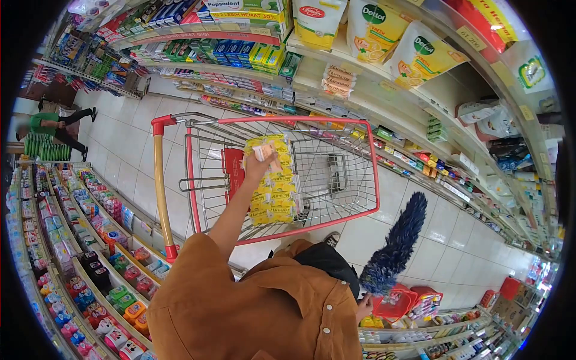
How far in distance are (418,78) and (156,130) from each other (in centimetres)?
66.6

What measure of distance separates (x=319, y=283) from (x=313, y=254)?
83 millimetres

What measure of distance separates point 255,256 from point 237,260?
151mm

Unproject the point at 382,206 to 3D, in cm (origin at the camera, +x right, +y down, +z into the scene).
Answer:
(70.7, 18.0, 124.9)

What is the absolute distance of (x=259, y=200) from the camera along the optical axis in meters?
0.691

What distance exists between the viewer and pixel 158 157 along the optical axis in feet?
1.361

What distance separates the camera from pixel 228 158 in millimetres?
626

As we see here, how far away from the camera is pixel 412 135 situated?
0.514m

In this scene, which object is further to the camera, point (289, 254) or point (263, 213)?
point (263, 213)

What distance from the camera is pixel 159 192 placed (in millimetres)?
409

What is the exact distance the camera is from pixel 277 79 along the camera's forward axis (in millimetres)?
550

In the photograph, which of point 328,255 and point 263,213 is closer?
point 328,255

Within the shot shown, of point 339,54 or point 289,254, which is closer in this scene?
point 339,54

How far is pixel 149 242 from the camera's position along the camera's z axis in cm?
114.9

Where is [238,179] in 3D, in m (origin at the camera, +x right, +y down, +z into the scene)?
(-0.180, -0.010, 0.661)

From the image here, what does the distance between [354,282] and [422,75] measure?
511mm

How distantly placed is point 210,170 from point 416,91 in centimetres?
123.4

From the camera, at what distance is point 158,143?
411mm

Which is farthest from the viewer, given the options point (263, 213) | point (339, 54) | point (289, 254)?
point (263, 213)

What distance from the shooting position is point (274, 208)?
0.683m

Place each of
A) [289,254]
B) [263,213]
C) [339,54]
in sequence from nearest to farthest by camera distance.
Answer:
[339,54] < [289,254] < [263,213]

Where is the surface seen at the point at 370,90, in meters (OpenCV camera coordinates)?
(0.292, -0.324, 0.543)

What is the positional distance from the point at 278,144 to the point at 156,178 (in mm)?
426
